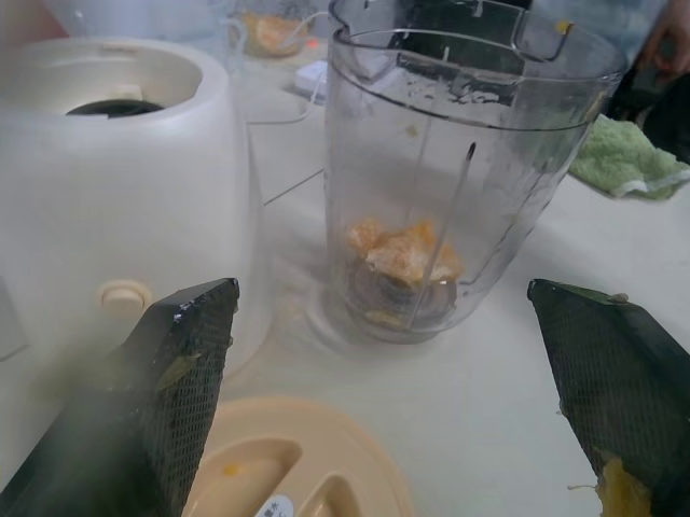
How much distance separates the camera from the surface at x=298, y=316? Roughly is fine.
About 28cm.
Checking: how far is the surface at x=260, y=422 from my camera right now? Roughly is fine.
About 20cm.
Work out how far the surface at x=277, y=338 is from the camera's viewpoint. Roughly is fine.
About 26cm.
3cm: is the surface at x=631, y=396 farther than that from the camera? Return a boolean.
True
